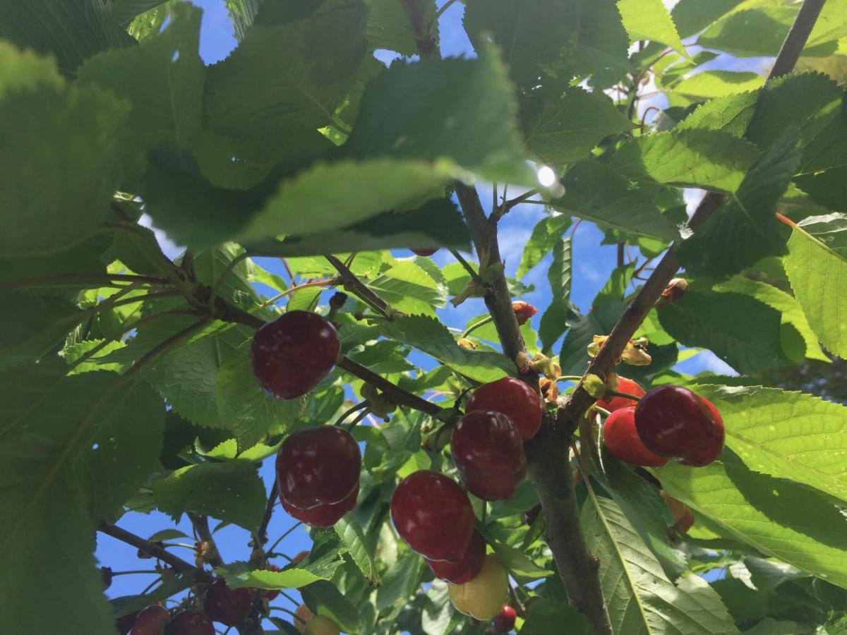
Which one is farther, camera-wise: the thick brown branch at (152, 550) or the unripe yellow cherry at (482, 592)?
I'd go with the thick brown branch.
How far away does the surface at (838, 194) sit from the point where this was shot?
266 millimeters.
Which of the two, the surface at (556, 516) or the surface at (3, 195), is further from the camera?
Probably the surface at (556, 516).
